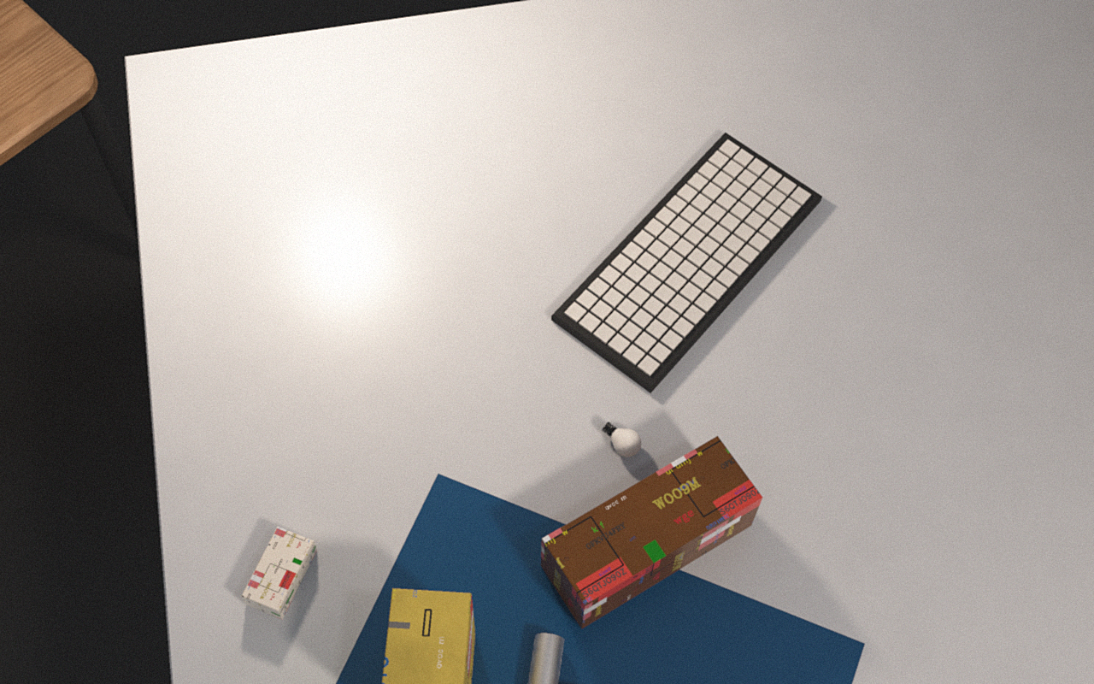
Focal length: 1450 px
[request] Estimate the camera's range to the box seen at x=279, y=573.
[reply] 1.34 m
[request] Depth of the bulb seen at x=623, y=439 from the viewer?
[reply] 1.41 m
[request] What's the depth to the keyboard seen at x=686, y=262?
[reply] 1.51 m
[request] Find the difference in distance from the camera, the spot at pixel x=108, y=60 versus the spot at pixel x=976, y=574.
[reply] 1.09 m
